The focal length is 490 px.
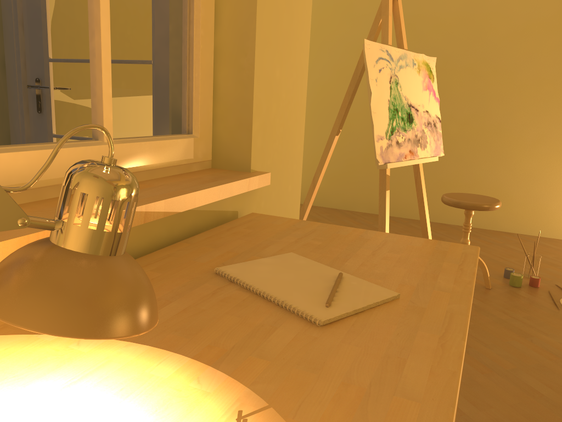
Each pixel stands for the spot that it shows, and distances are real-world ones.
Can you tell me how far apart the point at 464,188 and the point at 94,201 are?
460 cm

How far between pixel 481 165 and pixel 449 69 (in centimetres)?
93

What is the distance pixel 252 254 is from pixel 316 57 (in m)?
4.18

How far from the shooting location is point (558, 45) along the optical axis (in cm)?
408

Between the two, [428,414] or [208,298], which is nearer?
[428,414]

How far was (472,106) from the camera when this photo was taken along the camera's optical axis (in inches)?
174

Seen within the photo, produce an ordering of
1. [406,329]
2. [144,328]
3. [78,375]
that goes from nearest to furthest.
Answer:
1. [144,328]
2. [78,375]
3. [406,329]

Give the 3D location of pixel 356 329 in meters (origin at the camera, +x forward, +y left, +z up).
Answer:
(0.77, -0.12, -0.19)

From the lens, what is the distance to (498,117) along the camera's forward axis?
4362 mm

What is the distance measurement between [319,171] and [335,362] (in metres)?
3.04

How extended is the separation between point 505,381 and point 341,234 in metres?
1.18

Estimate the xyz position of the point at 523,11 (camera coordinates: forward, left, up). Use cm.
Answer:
(413, -206, 169)

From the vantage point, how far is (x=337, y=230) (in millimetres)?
1371

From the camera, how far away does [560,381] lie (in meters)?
2.01

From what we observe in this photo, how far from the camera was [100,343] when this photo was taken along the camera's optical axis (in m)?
0.69

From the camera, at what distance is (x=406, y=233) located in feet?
14.0

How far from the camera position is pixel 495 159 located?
14.5 feet

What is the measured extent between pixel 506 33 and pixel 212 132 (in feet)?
12.0

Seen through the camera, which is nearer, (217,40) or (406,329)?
(406,329)

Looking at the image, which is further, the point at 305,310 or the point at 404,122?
the point at 404,122

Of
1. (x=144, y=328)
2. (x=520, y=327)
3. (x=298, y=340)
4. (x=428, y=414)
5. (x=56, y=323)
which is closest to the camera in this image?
(x=56, y=323)

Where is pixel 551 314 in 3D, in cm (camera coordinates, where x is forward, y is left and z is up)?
(269, -149, -57)

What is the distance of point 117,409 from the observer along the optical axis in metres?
0.54
